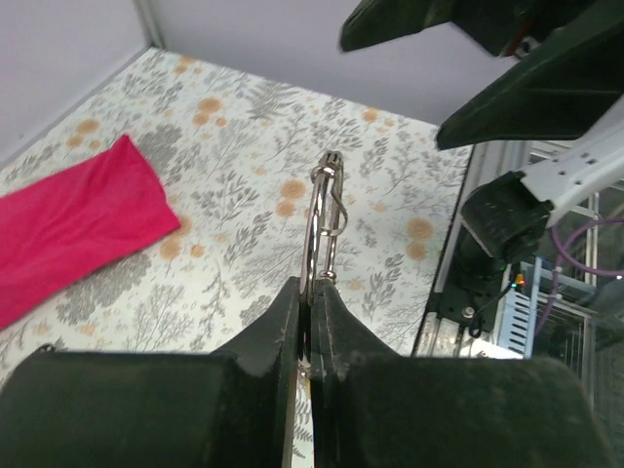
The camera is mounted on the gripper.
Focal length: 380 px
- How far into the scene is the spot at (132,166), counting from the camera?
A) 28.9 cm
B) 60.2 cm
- B
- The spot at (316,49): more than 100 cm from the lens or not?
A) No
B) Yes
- A
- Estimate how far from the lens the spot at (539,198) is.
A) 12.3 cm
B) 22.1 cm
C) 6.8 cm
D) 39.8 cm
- D
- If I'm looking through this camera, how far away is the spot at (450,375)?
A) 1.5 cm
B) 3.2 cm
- B
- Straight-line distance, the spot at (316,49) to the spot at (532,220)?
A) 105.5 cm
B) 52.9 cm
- B
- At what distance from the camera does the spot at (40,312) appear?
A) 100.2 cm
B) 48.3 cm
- B
